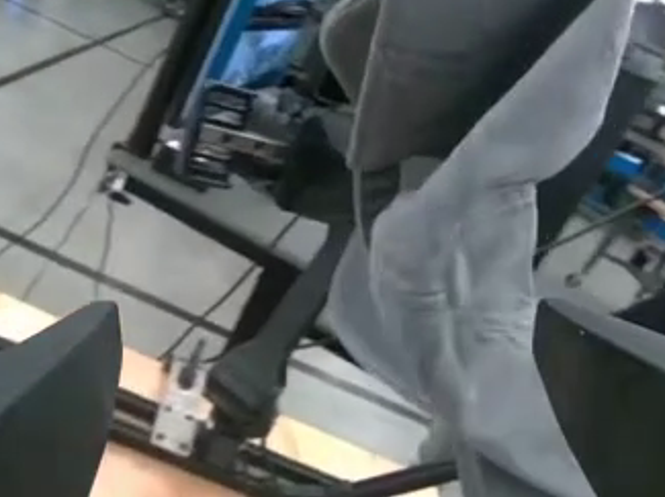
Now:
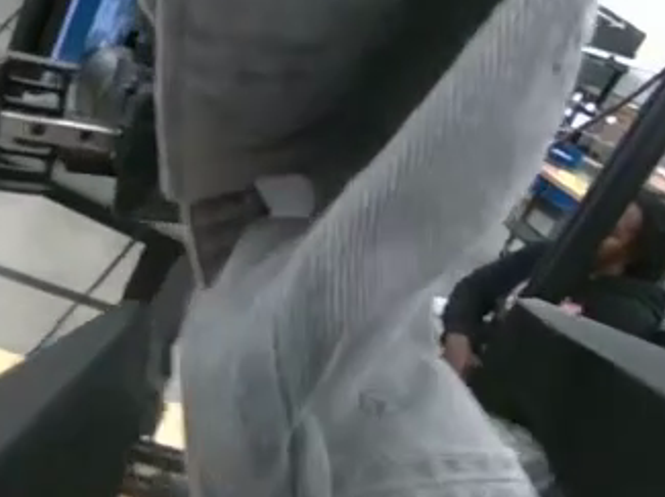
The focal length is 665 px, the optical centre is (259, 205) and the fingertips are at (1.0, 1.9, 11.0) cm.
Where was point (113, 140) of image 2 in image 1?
[280, 149]
